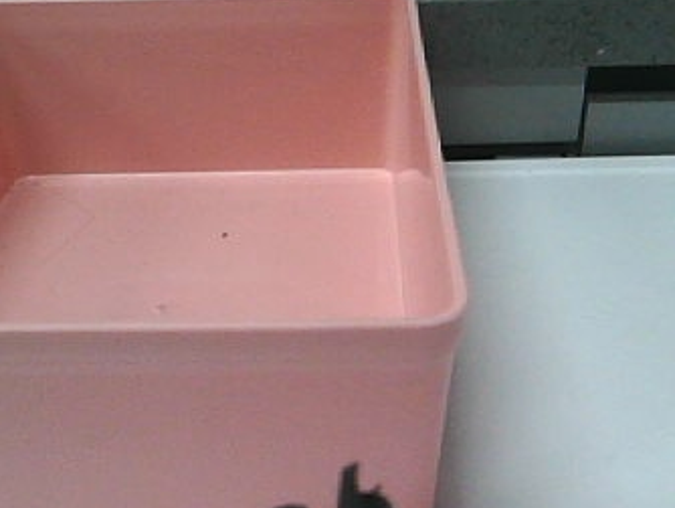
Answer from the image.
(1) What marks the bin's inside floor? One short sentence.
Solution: There is a small dark speck on it.
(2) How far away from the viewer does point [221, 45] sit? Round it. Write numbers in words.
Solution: twenty-one inches
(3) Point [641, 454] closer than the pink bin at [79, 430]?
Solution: no
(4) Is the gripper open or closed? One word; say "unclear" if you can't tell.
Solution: Unclear
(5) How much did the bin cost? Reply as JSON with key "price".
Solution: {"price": "can't tell from the photo"}
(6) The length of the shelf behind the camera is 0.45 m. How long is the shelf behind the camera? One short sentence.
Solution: The shelf behind the camera is 0.45 m long.
